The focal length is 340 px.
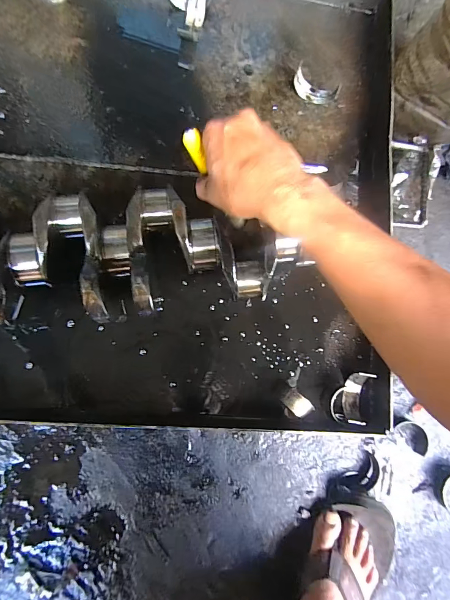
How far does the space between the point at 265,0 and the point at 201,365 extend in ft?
1.937

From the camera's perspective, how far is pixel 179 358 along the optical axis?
1.620 ft

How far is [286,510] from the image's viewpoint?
49.6 centimetres

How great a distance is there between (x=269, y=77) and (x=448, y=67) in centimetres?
24.5

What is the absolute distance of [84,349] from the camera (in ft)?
1.585

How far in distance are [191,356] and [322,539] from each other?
1.014 feet

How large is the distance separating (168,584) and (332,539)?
0.768 ft

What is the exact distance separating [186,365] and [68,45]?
49.8cm

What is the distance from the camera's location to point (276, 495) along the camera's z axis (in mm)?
496

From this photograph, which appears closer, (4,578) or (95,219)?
(95,219)

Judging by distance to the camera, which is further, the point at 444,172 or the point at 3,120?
the point at 444,172

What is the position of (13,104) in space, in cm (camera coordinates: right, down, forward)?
(-30.0, -27.6, 49.6)

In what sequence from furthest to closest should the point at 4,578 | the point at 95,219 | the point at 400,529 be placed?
the point at 400,529 → the point at 4,578 → the point at 95,219

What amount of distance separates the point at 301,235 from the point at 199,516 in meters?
0.430

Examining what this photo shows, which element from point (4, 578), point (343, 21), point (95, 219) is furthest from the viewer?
point (343, 21)

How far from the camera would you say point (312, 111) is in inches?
21.57

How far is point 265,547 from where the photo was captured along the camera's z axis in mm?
490

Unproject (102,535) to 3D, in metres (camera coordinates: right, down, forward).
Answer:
(-0.168, 0.322, 0.470)

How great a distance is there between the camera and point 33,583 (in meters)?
0.449

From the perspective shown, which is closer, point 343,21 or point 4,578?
point 4,578

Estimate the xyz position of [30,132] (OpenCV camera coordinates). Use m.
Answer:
(-0.276, -0.237, 0.495)

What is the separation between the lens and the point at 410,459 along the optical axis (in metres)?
0.525

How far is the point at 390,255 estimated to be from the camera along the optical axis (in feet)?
0.755
